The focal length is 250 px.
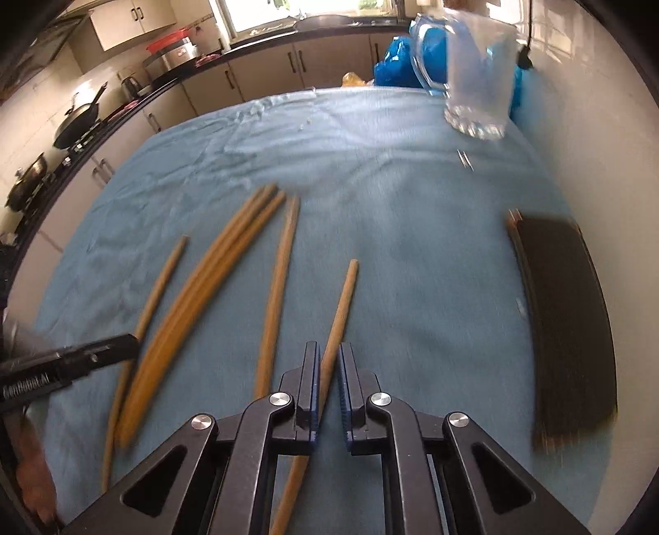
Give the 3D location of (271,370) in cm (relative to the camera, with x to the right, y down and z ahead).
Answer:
(-3.0, 4.7, 13.2)

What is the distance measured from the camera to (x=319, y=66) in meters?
0.897

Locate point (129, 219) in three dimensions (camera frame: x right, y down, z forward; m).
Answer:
(-0.246, -0.083, 0.240)

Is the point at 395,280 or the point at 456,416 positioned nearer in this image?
the point at 456,416

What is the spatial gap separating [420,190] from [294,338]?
143 mm

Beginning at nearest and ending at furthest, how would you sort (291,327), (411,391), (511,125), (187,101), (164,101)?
(411,391)
(291,327)
(511,125)
(164,101)
(187,101)

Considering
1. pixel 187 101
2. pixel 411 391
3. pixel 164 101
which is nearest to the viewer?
pixel 411 391

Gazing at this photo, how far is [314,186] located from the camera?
19.6cm

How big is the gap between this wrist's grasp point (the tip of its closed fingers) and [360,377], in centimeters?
3.3

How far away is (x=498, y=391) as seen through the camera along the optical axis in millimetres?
104

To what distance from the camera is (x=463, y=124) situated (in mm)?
215

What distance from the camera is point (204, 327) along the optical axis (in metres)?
0.151

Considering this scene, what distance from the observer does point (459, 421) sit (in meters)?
0.066

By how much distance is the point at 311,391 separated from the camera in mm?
86

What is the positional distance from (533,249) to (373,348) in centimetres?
13.1

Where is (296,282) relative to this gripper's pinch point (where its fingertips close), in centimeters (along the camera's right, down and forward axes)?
(-1.9, -3.8, 2.6)

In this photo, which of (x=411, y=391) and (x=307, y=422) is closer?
(x=307, y=422)

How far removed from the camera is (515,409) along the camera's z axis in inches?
3.77

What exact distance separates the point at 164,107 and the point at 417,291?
5.123ft

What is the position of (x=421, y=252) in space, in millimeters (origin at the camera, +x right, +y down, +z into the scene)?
(61, -20, 151)

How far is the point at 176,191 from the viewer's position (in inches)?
9.43

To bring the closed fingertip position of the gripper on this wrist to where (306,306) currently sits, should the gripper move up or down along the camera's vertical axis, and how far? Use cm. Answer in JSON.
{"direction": "up", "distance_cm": 2.4}

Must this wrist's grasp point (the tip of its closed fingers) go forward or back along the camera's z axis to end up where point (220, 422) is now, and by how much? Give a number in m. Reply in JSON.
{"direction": "back", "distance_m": 0.057}

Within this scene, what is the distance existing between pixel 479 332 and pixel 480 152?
0.189m

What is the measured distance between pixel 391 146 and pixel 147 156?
42.6 cm

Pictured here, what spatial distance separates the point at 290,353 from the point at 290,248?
2.76 inches

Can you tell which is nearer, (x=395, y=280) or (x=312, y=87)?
(x=395, y=280)
